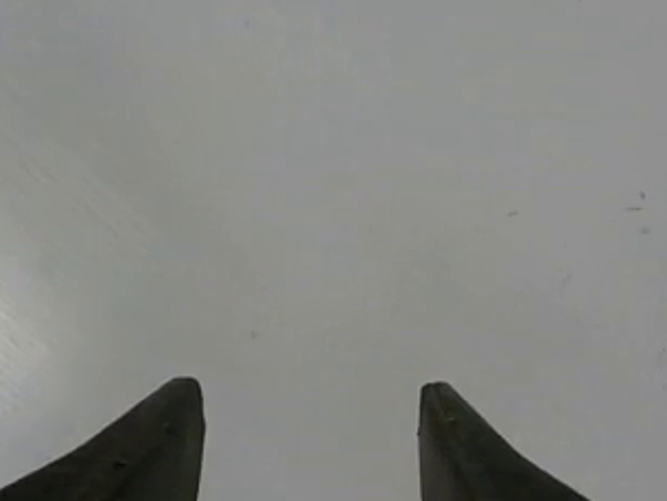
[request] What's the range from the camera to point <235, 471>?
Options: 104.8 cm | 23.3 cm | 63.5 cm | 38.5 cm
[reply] 38.5 cm
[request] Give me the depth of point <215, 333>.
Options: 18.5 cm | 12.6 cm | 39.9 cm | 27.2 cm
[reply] 39.9 cm
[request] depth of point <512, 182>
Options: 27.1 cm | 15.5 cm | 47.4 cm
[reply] 47.4 cm
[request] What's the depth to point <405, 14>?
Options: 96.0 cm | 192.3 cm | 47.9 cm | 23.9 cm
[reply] 47.9 cm
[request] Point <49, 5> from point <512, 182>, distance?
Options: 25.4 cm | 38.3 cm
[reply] 25.4 cm
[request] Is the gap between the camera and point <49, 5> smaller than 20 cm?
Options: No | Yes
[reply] No
